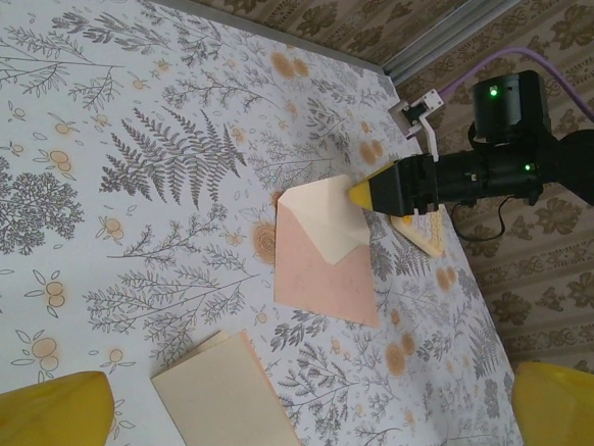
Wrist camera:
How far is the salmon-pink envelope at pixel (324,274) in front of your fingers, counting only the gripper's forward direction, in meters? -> About 0.314 m.
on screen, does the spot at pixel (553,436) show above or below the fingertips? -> In the frame, the spot at pixel (553,436) is below the fingertips.
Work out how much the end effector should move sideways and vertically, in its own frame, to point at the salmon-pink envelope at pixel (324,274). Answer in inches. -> The alignment correction needed for the salmon-pink envelope at pixel (324,274) in the tool frame is 0.9 in to the right and 6.1 in down.
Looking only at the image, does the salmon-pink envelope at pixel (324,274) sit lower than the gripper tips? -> No.
